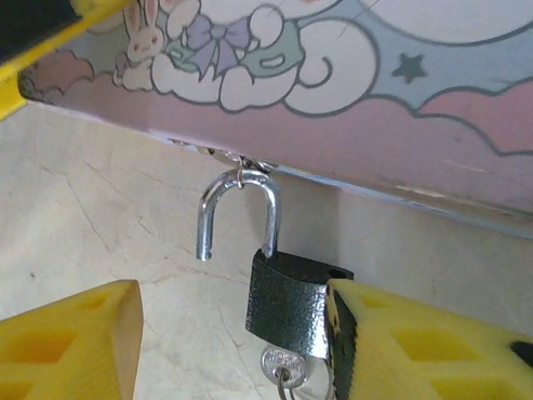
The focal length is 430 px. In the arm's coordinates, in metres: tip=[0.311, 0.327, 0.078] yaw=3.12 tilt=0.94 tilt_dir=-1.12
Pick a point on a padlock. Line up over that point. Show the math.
Padlock: at (290, 296)
Going straight down, the gripper lands at: (307, 299)
Error right in the picture ~ -0.005 m
Error up in the picture ~ 0.001 m
Picture right, in the arm's axes = (cos(yaw), sin(yaw)) = (cos(3.12), sin(3.12)) = (-1.000, 0.022)
Picture up, in the arm's axes = (-sin(yaw), cos(yaw)) = (-0.022, -1.000)
Move = error right * picture right + error up * picture up = -0.005 * (-1.000, 0.022) + 0.001 * (-0.022, -1.000) = (0.005, -0.001) m
New position = tip + move = (0.311, 0.327) + (0.005, -0.001) = (0.316, 0.326) m
Distance to move = sqrt(0.005**2 + (-0.001)**2) = 0.005 m
Lined up before the move (within 0.02 m)? 0.005 < 0.02, so yes
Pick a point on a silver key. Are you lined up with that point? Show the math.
Silver key: at (284, 375)
Going straight down, the gripper lands at: (307, 299)
Error right in the picture ~ -0.019 m
Error up in the picture ~ -0.025 m
Picture right, in the arm's axes = (cos(yaw), sin(yaw)) = (cos(3.12), sin(3.12)) = (-1.000, 0.022)
Picture up, in the arm's axes = (-sin(yaw), cos(yaw)) = (-0.022, -1.000)
Move = error right * picture right + error up * picture up = -0.019 * (-1.000, 0.022) + (-0.025) * (-0.022, -1.000) = (0.020, 0.025) m
New position = tip + move = (0.311, 0.327) + (0.020, 0.025) = (0.331, 0.352) m
Distance to move = sqrt(0.020**2 + 0.025**2) = 0.032 m
Lined up (within 0.02 m)? 0.032 >= 0.02, so no
